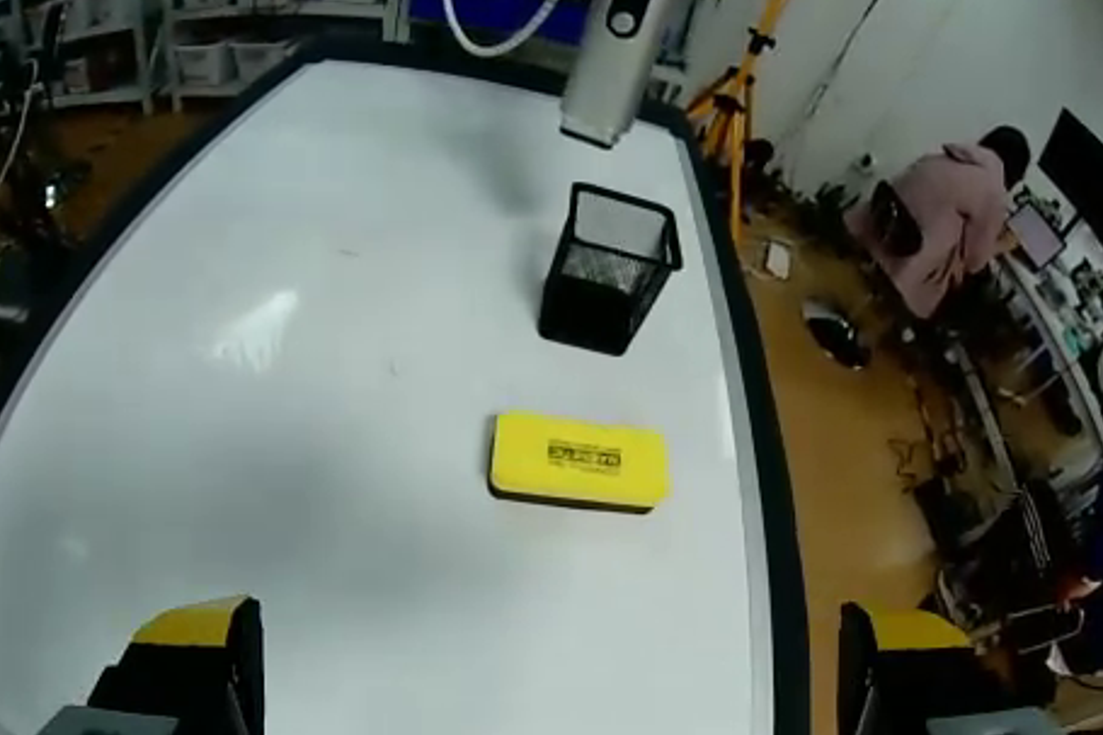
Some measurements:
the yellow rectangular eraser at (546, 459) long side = 10.7cm
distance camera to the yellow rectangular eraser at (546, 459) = 29.8cm
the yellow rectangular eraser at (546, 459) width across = 5.1cm
